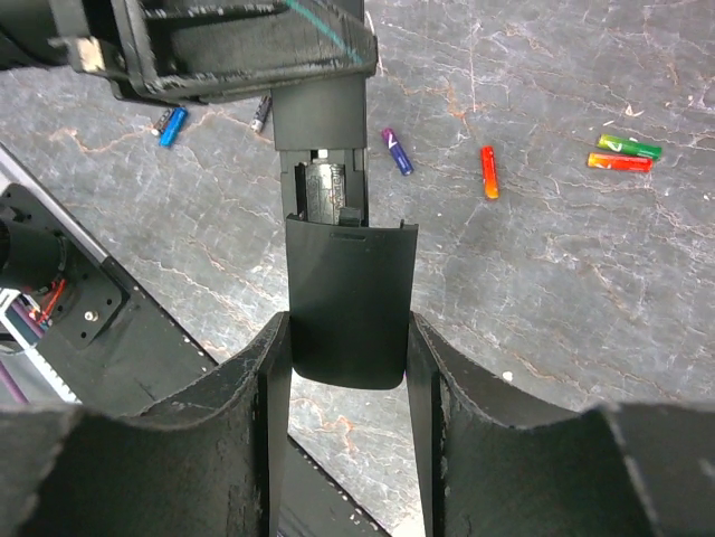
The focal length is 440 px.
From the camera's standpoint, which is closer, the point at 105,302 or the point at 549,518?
the point at 549,518

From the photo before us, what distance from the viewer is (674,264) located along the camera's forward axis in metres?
0.313

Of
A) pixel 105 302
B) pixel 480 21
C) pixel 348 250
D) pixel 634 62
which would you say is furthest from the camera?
pixel 105 302

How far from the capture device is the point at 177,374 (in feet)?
1.277

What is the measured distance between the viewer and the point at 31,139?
1.558ft

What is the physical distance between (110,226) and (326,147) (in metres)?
0.347

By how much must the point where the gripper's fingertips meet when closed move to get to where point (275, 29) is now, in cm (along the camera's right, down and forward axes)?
(-2.7, -10.6, 0.9)

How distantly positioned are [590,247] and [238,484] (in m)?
0.328

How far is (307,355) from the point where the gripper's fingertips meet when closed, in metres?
0.019

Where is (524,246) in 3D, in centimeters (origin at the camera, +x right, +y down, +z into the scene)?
(13.1, -1.7, 33.9)

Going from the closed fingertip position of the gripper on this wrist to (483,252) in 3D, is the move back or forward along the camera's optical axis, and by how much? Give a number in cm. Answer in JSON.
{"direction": "forward", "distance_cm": 19.6}

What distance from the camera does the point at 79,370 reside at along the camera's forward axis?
0.411 m

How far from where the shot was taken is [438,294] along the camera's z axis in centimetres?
34.8

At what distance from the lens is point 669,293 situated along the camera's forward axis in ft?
1.019

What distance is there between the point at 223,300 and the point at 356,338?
11.14 inches

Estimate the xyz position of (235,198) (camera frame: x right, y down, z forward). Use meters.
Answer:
(-0.112, -0.065, 0.404)

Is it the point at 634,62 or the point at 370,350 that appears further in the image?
the point at 634,62

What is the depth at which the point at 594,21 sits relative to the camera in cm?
35.2

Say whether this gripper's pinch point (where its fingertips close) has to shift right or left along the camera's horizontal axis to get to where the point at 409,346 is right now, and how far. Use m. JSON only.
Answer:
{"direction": "right", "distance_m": 0.018}

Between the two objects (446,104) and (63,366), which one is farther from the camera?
(63,366)

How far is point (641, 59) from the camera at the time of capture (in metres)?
0.339

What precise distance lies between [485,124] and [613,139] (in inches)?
3.78

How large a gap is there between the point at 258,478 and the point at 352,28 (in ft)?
0.491

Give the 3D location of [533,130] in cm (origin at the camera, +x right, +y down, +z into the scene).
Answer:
(14.4, -11.2, 35.1)

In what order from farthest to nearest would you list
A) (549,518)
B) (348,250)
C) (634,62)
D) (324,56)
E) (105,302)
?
(105,302), (634,62), (324,56), (348,250), (549,518)

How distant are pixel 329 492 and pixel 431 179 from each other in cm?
26.6

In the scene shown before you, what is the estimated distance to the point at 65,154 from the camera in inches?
18.12
